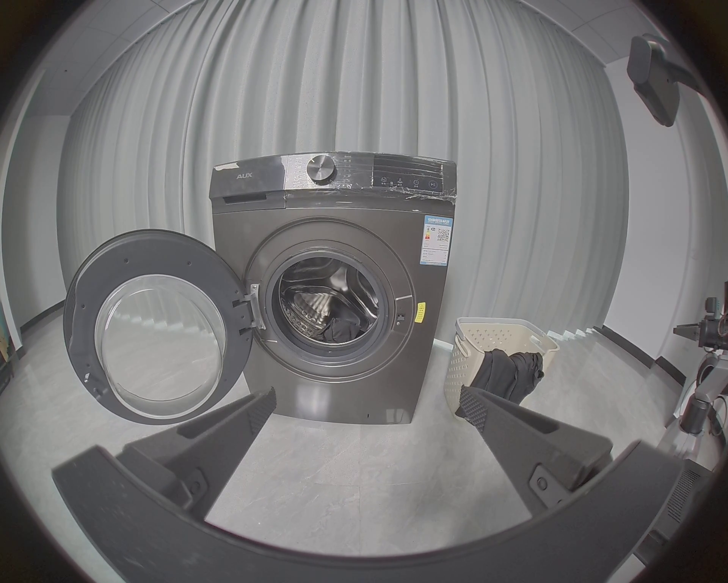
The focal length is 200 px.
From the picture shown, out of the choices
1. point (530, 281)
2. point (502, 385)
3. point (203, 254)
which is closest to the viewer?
point (203, 254)

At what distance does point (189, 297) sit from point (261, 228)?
223 mm

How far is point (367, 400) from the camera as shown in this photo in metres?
0.59

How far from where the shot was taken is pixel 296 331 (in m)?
0.59

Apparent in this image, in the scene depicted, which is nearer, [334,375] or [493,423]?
[493,423]

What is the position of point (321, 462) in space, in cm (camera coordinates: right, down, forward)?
(-13.5, 54.7, 49.8)

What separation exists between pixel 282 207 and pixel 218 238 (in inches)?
7.91

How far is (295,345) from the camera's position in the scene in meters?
0.53

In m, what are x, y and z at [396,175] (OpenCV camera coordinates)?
(0.069, -0.240, 0.371)

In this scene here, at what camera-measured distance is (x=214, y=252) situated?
0.37 meters

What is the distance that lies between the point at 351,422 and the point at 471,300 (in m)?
0.91

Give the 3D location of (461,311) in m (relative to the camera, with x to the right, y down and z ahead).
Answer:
(0.565, 0.117, 1.069)

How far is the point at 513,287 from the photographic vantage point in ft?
3.37

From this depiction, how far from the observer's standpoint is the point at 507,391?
0.51m

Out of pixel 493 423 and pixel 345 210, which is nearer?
pixel 493 423

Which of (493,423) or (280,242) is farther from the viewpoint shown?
(280,242)

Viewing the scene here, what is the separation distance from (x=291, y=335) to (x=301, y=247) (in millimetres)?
271

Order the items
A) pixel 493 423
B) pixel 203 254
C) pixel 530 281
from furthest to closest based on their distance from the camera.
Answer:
pixel 530 281 > pixel 203 254 > pixel 493 423

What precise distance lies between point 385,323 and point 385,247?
19.0 centimetres

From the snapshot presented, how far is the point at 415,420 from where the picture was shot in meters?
0.67

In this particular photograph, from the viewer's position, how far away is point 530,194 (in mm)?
830

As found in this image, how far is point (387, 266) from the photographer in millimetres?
450

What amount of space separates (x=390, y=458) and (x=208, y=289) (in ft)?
2.35
